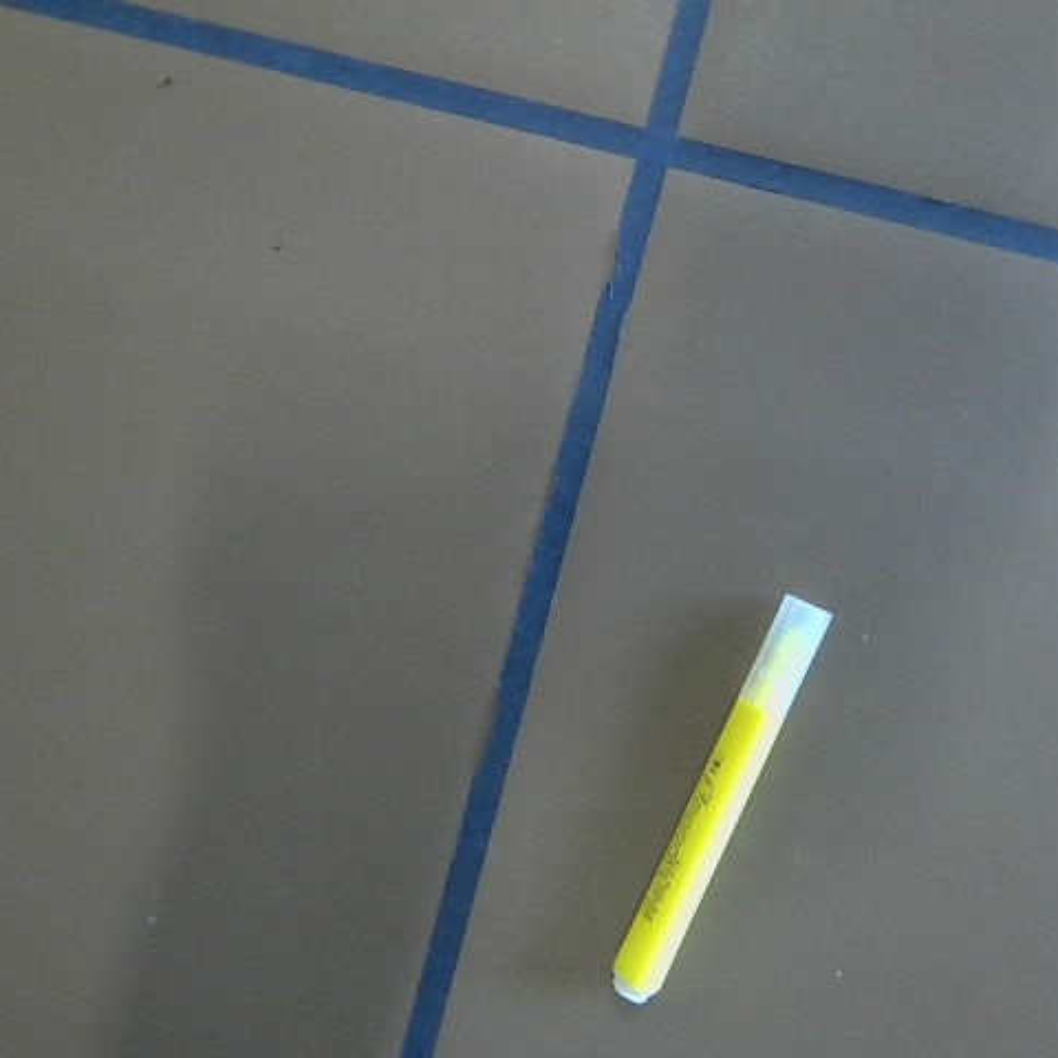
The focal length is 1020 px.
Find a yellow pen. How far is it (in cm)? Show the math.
Pixel: (708, 816)
Edge pixels: (627, 996), (808, 604)
Apparent span = √((808 − 627)² + (996 − 604)²) = 432 px
True span ≈ 13.3 cm
Distance from the camera = focal length × true span / apparent span = 1020 × 13.3 / 432 = 31.4 cm
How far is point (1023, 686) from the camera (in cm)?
31.9
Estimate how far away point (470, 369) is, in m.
0.325
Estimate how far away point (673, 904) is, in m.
0.314
